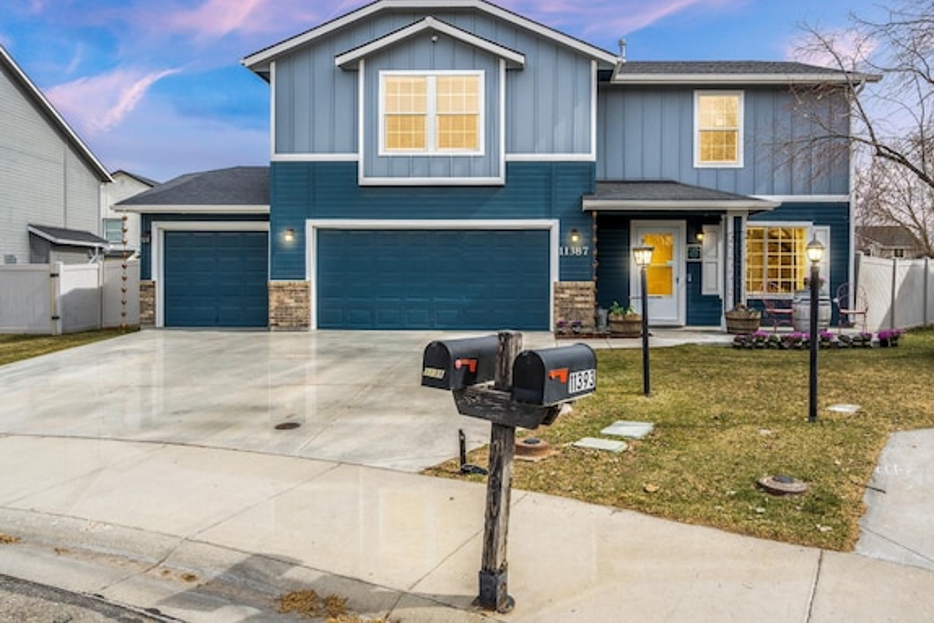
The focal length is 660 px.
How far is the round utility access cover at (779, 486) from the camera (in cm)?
465.6
